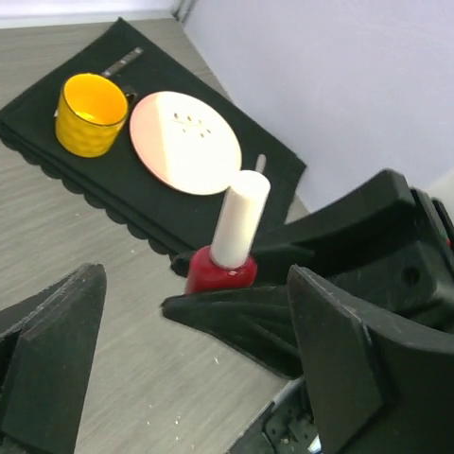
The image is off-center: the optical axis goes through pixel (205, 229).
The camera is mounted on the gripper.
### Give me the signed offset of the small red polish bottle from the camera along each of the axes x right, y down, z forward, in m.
[0.007, 0.016, 0.166]

